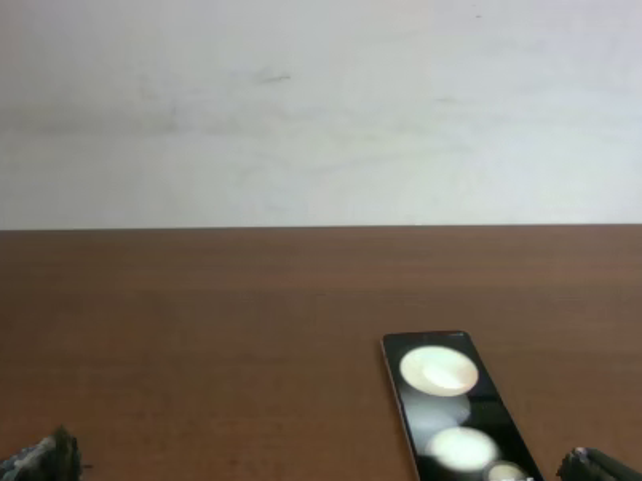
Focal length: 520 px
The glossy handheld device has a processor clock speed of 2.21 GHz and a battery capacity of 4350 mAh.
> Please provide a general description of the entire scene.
A smartphone with a dark, glossy screen lies on a brown surface in front of a pale wall. Parts of dark gripper fingers are visible at the lower left and lower right edges. The rest of the surface is largely empty.
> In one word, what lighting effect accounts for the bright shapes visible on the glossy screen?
Reflection
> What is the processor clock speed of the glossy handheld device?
The processor clock speed of the device is 2.21 GHz.
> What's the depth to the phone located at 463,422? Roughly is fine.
0.34m
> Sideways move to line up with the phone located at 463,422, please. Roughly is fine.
Right 0.09m
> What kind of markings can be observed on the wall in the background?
Faint greyish smudges and scuffs.
